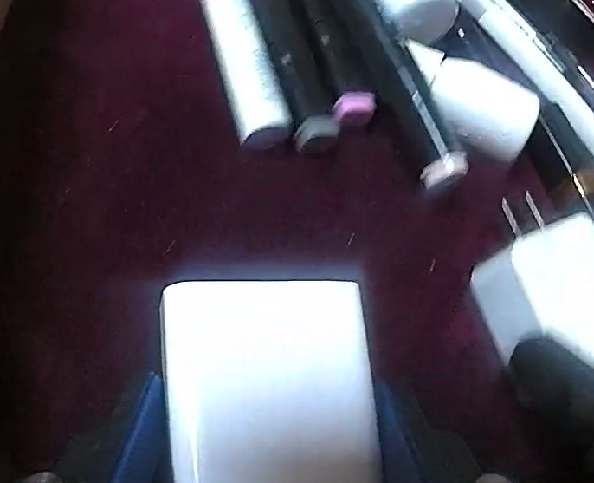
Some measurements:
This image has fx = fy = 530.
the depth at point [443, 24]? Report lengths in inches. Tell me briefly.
Along the camera's viewing axis, point [443, 24] is 7.2 inches out.
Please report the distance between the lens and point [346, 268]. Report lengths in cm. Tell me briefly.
The distance between the lens and point [346, 268] is 15.4 centimetres.
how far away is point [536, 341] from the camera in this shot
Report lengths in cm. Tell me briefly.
The camera sees point [536, 341] at a depth of 13.6 centimetres.
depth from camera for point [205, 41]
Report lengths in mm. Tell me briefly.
Looking through the camera, point [205, 41] is about 173 millimetres away.
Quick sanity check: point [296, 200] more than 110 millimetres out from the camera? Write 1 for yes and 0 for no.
1
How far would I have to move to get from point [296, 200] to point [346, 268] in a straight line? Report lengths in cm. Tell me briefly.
Point [296, 200] and point [346, 268] are 2.5 centimetres apart.
